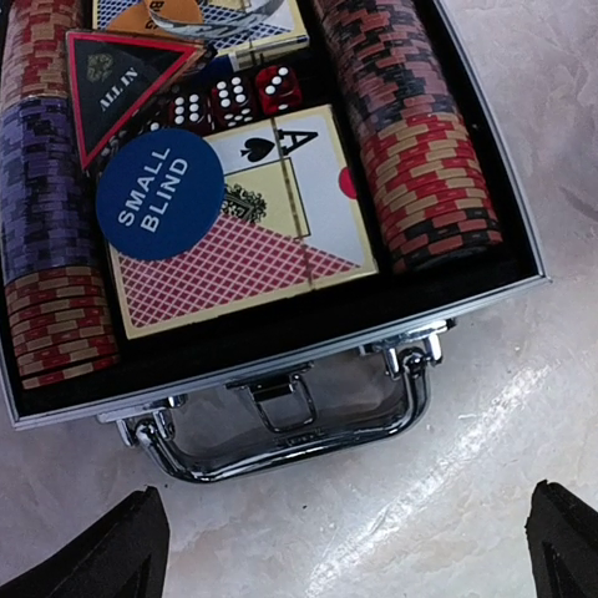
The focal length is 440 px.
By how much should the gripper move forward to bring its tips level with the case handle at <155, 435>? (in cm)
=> 4.1 centimetres
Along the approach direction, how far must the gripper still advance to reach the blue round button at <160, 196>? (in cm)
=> 7.9 centimetres
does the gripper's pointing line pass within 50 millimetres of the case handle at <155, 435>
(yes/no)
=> No
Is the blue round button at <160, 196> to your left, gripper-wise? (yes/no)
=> Yes
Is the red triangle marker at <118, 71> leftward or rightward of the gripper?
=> Left
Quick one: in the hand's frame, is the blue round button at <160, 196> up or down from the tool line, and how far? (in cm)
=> 5.8 centimetres up
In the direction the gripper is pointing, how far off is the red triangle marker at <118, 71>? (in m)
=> 0.094 metres
